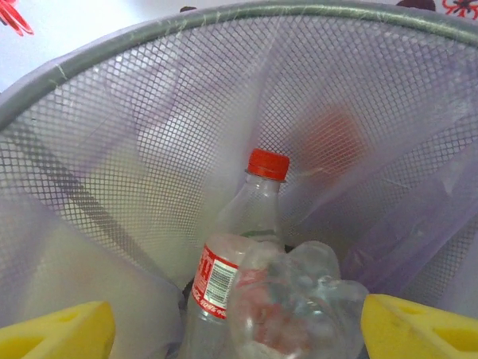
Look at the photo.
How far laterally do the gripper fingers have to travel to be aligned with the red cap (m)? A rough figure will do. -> right 0.02
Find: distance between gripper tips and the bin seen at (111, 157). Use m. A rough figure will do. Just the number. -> 0.13
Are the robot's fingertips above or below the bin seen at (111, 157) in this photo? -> below
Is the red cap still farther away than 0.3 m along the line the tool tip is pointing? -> no
